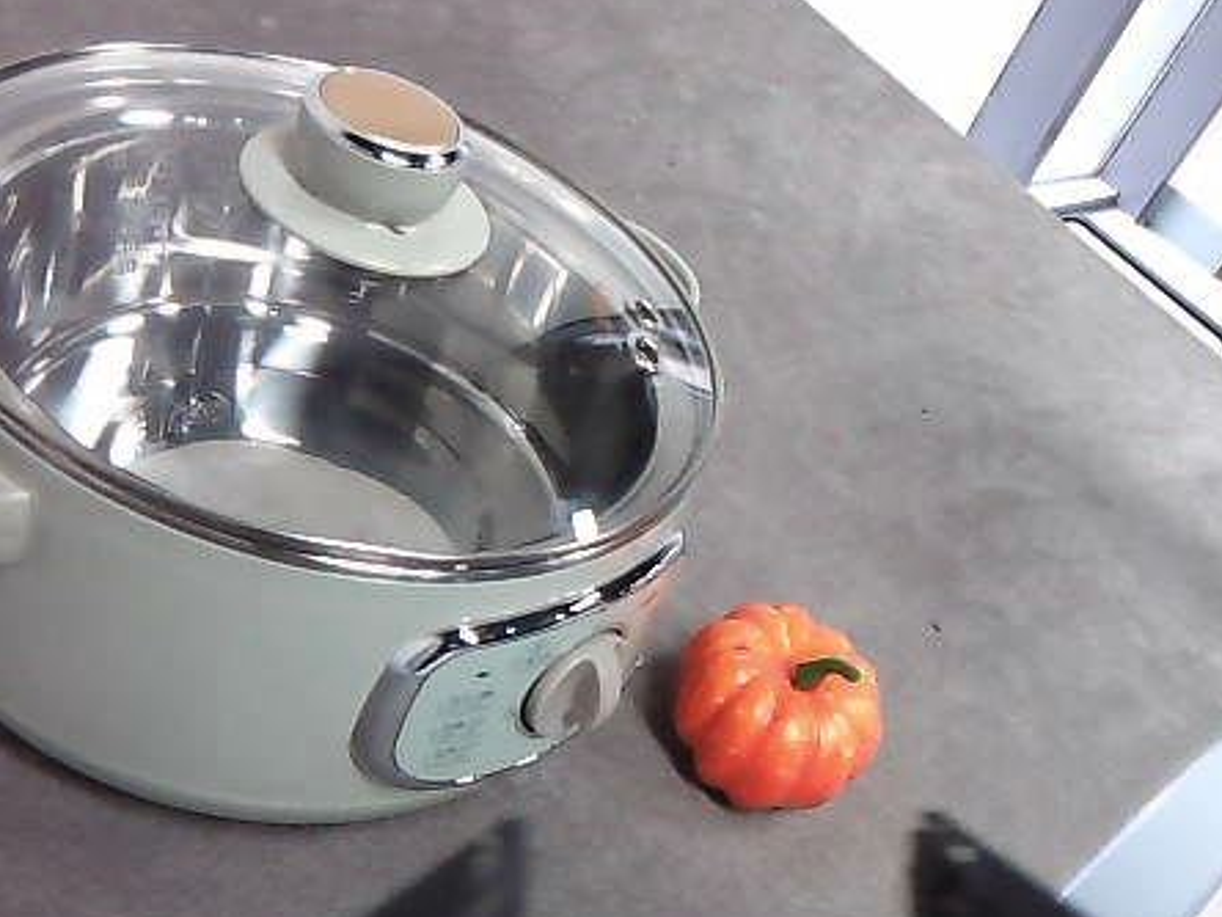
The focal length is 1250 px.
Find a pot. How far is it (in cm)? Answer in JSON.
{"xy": [235, 607], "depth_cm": 31.4}
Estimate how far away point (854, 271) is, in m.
0.836
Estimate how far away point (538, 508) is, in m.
0.489
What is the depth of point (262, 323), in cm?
46.2
